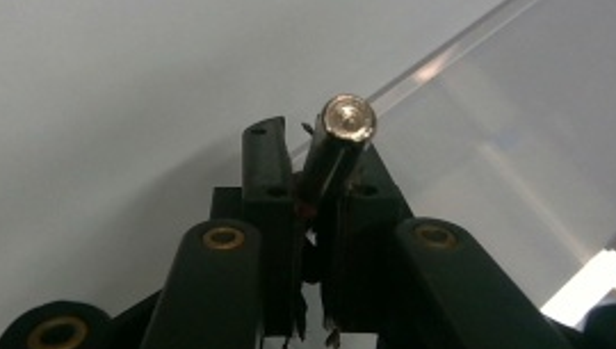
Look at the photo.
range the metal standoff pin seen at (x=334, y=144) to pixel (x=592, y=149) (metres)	0.10
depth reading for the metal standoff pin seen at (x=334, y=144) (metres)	0.07
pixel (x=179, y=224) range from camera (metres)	0.12
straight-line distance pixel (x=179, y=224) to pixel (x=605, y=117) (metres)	0.12
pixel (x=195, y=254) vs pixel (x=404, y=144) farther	pixel (x=404, y=144)
